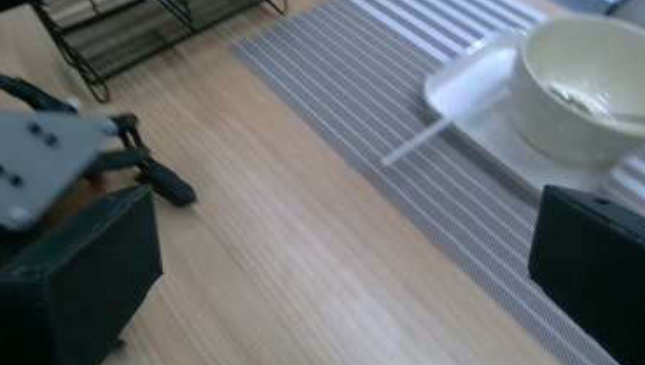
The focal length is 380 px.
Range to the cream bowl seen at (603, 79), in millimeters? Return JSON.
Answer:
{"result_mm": 312}
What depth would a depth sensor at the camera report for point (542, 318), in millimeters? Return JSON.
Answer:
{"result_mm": 241}
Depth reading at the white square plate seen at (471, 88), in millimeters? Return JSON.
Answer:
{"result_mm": 343}
